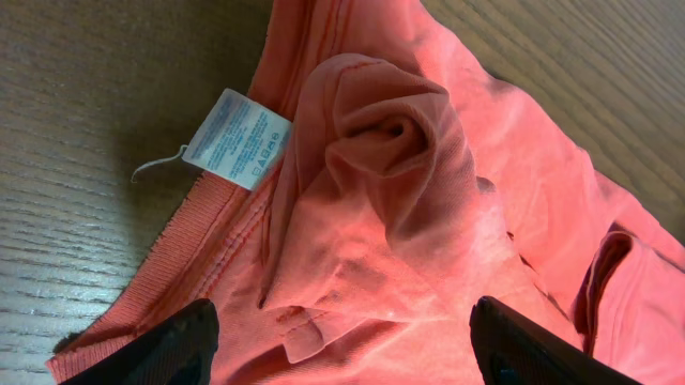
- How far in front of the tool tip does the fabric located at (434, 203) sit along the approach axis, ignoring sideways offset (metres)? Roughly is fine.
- around 0.04 metres
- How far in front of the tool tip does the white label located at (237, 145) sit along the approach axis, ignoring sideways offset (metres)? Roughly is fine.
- around 0.06 metres
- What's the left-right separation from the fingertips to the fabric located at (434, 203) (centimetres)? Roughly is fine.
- 3 centimetres to the right
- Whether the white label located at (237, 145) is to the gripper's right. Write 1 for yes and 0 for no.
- 0
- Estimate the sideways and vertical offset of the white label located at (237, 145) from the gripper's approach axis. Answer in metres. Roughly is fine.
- 0.04 metres to the left and 0.03 metres up
